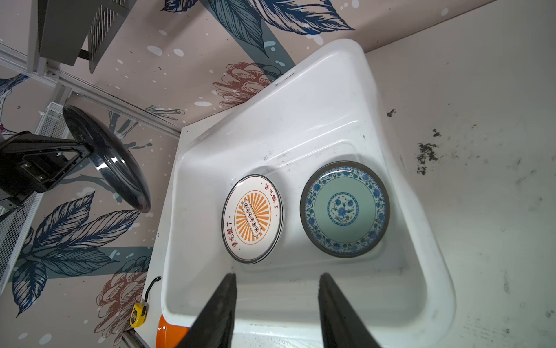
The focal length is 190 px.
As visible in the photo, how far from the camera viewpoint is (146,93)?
0.66 meters

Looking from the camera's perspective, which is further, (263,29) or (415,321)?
(263,29)

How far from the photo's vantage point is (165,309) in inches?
13.09

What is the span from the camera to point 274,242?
0.38 metres

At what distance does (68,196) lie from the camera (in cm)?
60.8

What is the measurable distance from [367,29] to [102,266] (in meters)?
0.99

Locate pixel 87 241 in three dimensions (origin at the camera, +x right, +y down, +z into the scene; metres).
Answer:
(-0.619, 0.214, 0.636)

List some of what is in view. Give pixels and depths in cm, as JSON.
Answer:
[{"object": "yellow tape measure", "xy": [139, 315], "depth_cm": 61.8}, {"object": "sunburst plate", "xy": [252, 218], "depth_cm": 43.8}, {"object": "black plate", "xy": [111, 162], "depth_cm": 27.0}, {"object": "bin", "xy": [300, 105], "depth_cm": 33.6}, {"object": "orange plate", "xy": [168, 333], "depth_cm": 51.6}]

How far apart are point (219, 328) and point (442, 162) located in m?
0.34

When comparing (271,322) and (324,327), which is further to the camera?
(271,322)

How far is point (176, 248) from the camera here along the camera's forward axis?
15.21 inches

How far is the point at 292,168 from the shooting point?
1.406 ft

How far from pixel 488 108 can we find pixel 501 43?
9.2 cm

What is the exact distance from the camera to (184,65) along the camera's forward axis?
1.715 ft

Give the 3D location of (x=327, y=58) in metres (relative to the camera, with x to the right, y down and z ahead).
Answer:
(0.068, -0.143, 0.266)

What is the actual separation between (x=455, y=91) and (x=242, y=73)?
17.56 inches

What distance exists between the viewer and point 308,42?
0.41 m

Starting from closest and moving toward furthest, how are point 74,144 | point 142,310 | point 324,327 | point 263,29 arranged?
point 324,327
point 74,144
point 263,29
point 142,310
